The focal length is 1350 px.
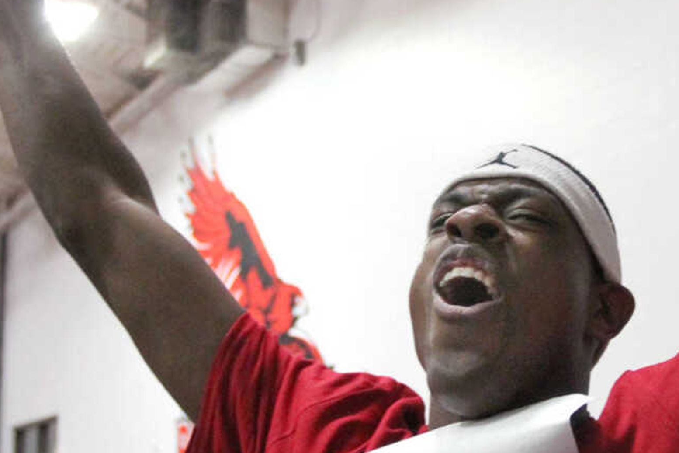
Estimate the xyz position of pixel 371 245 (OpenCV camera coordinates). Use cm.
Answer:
(33, 19, 1393)

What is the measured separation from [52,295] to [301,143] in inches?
409

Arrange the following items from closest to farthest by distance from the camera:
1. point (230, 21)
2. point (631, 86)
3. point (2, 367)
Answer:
1. point (631, 86)
2. point (230, 21)
3. point (2, 367)

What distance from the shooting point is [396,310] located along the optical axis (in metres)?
13.3

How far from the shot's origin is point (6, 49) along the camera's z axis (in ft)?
5.98

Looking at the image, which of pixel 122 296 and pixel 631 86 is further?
pixel 631 86

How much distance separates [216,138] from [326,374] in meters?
16.3

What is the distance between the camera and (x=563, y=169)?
1.57m

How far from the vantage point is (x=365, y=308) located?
1395 cm

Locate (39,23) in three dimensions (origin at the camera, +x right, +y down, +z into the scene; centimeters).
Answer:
(-39, -27, 185)

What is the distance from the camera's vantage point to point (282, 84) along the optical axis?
1620 cm

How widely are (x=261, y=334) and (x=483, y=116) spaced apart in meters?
10.8

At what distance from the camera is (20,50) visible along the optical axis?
5.96 feet

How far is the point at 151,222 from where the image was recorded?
68.1 inches

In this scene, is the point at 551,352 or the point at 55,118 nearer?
the point at 551,352

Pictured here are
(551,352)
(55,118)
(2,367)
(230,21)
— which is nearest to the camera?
(551,352)

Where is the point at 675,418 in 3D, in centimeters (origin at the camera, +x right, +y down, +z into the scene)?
(33, 19, 129)

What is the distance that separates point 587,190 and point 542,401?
10.7 inches

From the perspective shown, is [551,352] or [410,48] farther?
[410,48]

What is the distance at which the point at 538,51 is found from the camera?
11664mm

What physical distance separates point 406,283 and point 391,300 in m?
0.63

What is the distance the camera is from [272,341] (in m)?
1.67

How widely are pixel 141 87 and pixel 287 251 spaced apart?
19.7ft
